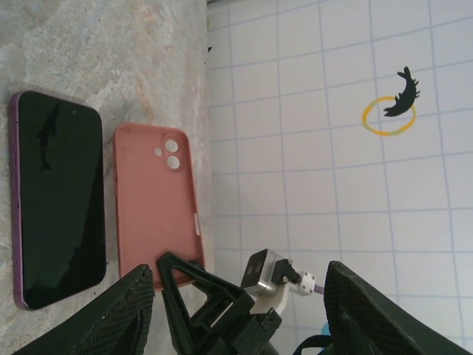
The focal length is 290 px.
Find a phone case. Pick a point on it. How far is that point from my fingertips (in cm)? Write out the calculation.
Where the fingertips would meet: at (239, 278), depth ≈ 9.6 cm
Phone case: at (155, 192), depth ≈ 26.9 cm
Ahead = object depth - fingertip depth = 26.9 - 9.6 = 17.3 cm
Right of the fingertips ≈ -7.6 cm
Down from the fingertips ≈ -2.0 cm
Straight-line distance = √(ahead² + right² + down²) = √(17.3² + (-7.6)² + (-2.0)²) = 19.0 cm
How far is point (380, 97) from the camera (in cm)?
48.3
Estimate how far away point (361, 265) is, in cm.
47.7
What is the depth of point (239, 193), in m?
0.552
